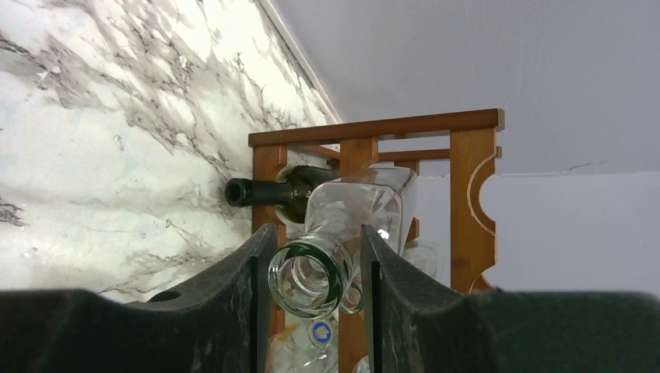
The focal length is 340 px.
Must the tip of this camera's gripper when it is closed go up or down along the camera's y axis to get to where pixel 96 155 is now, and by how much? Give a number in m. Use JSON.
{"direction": "up", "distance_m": 0.043}

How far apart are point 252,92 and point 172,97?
0.384 ft

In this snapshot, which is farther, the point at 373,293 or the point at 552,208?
the point at 552,208

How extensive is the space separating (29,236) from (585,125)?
0.674m

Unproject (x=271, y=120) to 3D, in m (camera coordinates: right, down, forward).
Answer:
(-0.079, -0.089, 0.439)

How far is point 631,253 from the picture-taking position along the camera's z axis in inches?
22.54

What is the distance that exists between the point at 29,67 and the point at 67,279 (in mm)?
139

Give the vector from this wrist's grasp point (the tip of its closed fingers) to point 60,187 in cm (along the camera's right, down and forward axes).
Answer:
(-17.7, -2.0, 7.5)

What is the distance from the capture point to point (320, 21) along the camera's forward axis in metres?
0.461

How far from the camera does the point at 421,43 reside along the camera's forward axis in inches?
17.99

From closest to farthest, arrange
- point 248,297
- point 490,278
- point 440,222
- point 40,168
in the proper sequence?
point 248,297 → point 40,168 → point 490,278 → point 440,222

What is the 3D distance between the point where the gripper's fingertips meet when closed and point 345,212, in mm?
29

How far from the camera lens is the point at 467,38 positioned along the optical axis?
1.419 ft

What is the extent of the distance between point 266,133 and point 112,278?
20.8 centimetres

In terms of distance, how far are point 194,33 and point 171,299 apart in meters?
0.327

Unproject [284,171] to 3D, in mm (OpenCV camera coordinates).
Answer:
(-58, -21, 415)

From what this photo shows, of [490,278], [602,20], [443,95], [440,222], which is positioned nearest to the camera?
[602,20]

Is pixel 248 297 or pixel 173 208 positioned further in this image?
pixel 173 208

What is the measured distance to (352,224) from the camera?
0.545 ft

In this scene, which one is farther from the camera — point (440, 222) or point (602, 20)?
point (440, 222)

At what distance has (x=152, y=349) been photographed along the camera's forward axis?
0.155 ft

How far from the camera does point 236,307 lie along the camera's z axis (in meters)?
0.077

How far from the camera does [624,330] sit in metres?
0.032

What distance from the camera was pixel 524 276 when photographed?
2.026 ft

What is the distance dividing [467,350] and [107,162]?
28.4 cm

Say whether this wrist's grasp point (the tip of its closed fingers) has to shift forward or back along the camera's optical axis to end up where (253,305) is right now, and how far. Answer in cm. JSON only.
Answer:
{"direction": "back", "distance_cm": 5.6}

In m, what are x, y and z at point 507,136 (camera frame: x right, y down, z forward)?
(0.310, -0.093, 0.594)
